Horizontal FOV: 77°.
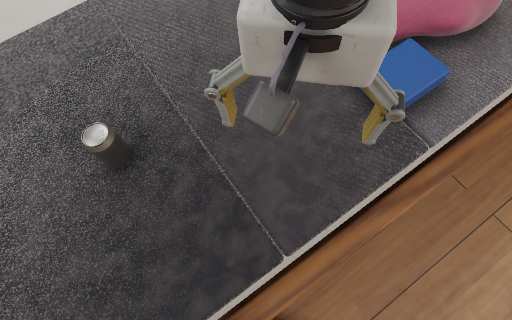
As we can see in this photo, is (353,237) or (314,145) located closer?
(314,145)

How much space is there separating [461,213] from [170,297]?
1192mm

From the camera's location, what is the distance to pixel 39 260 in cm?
66.1

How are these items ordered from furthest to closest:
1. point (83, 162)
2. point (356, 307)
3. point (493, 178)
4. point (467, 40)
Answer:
point (493, 178) → point (356, 307) → point (467, 40) → point (83, 162)

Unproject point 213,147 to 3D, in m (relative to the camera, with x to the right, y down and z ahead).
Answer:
(-0.098, -0.029, 0.741)

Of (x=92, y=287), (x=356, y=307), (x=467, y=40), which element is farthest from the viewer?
(x=356, y=307)

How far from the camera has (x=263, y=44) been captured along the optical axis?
21.2cm

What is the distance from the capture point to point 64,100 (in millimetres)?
820

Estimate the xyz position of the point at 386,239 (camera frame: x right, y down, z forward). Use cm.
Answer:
(51.2, 31.2, 126.0)

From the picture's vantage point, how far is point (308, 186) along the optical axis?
0.69 m

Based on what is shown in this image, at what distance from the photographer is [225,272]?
2.078 ft

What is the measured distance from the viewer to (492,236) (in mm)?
1244

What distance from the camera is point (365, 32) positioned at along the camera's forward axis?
0.19 m

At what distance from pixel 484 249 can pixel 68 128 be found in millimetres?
1464

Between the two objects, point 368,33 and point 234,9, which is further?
point 234,9

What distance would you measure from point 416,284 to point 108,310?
1.06m

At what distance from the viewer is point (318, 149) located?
72.5 centimetres

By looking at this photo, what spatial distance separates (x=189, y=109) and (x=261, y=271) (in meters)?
0.41

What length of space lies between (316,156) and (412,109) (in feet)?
0.86

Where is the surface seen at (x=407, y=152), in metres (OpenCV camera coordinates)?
(0.336, -0.017, 0.711)

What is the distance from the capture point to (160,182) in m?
0.72

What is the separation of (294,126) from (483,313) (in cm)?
102.8

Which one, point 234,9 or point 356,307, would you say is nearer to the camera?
point 234,9
